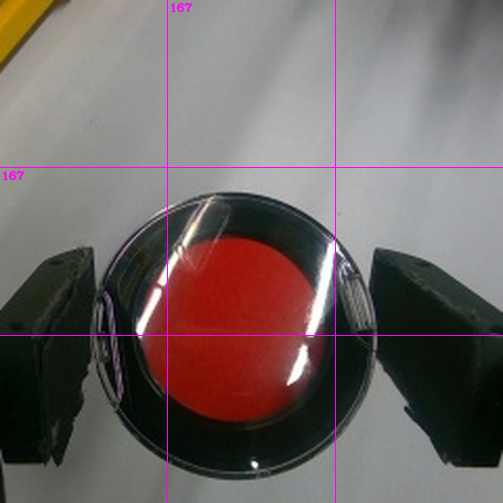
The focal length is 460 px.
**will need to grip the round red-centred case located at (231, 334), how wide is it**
0.053 m

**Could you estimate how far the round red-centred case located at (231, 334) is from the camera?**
0.085 m

